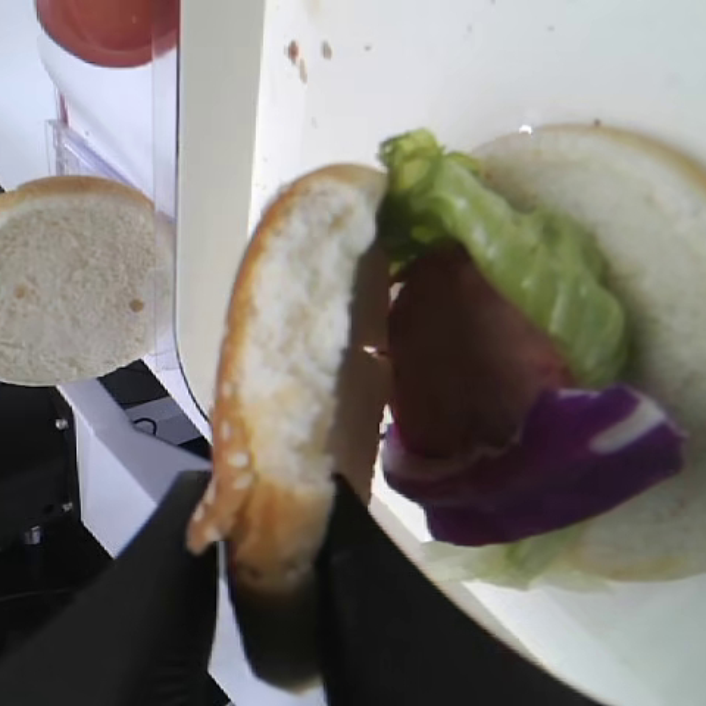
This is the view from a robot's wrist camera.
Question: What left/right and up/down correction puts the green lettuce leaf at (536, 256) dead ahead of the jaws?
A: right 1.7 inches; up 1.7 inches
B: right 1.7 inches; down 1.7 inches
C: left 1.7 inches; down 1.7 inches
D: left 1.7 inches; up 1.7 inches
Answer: A

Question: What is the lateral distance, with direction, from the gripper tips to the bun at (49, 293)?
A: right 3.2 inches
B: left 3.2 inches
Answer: B

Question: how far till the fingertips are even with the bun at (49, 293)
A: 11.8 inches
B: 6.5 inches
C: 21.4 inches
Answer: B

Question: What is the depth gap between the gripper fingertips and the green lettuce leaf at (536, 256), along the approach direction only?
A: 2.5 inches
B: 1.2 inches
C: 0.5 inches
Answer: C

